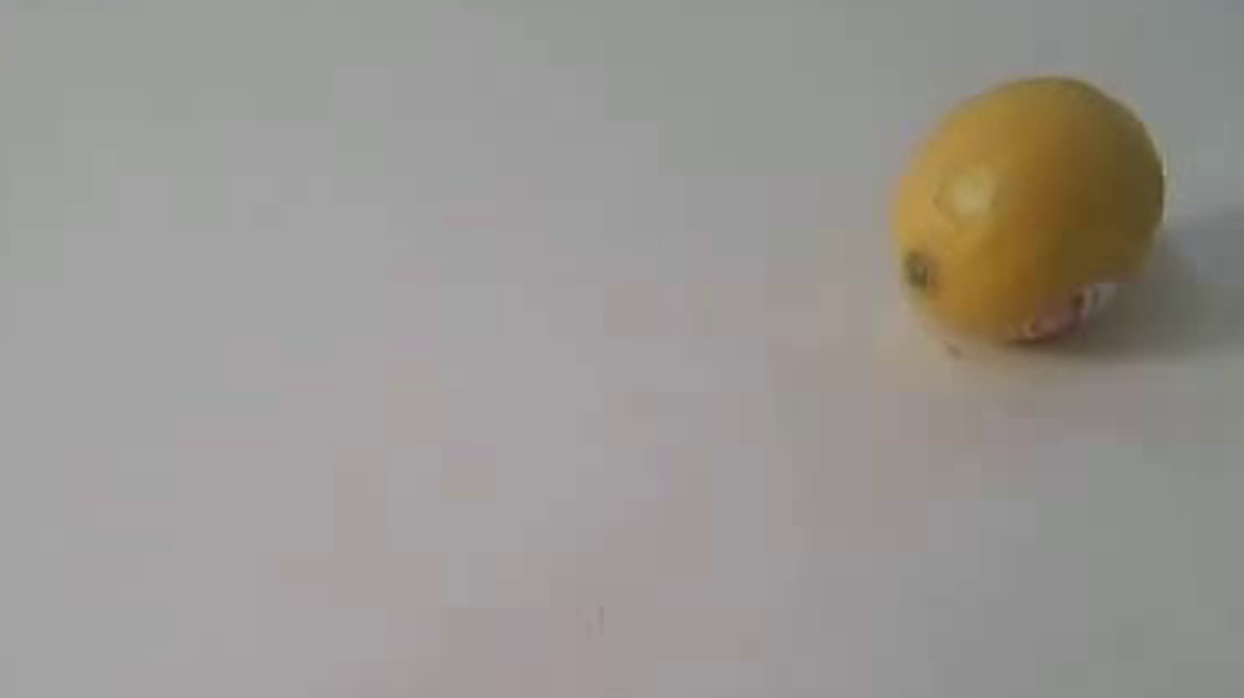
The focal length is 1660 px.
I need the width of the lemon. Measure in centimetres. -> Close to 6.2 centimeters.
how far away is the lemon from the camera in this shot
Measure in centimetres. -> Around 36.7 centimeters.
